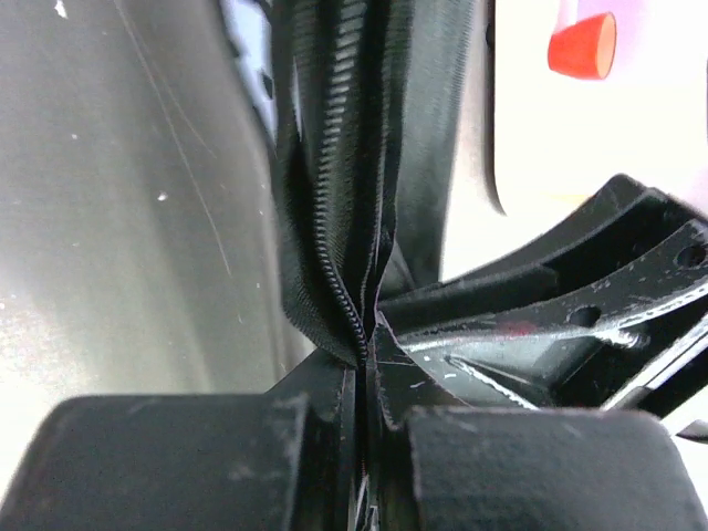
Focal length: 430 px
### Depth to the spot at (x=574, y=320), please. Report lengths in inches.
5.4 inches.

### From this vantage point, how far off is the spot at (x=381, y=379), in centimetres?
8.8 centimetres.

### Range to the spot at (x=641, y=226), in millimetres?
152 millimetres.

